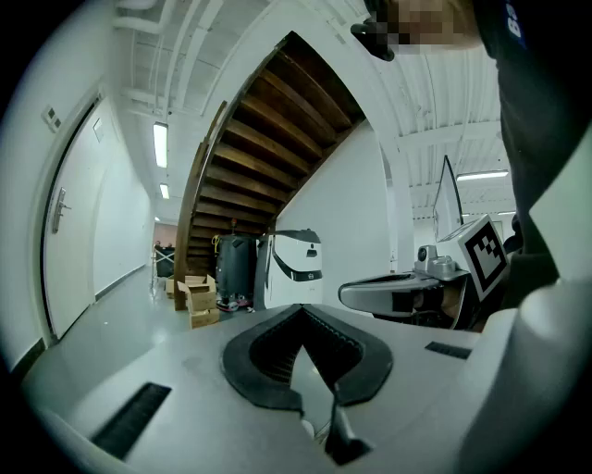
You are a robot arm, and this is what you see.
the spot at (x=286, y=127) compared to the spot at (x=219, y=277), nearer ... spot at (x=286, y=127)
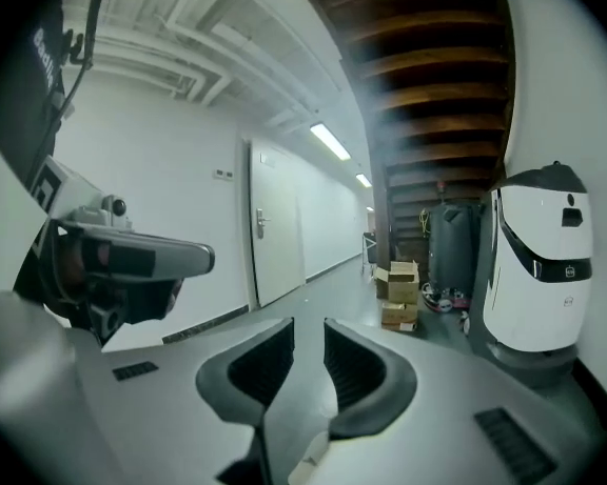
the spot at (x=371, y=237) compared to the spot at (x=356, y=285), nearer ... spot at (x=356, y=285)
